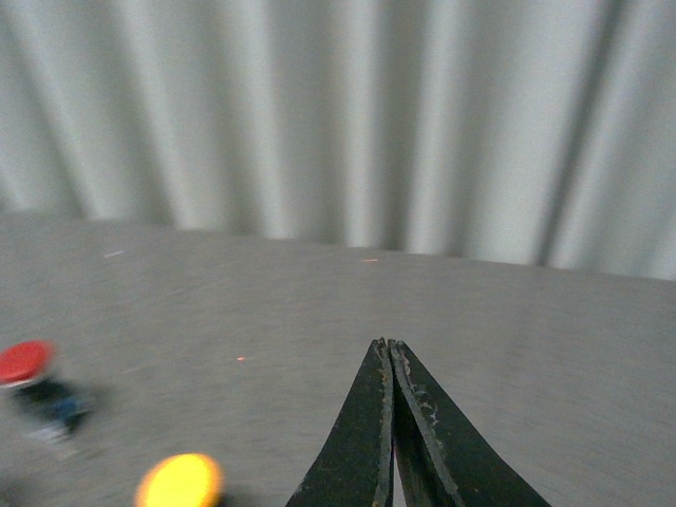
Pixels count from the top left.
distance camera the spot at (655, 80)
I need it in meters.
0.397
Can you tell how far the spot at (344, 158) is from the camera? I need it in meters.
0.534
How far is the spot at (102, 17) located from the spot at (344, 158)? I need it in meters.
0.331
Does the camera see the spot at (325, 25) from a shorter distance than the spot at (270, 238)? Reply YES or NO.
YES
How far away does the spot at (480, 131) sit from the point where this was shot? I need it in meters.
0.484
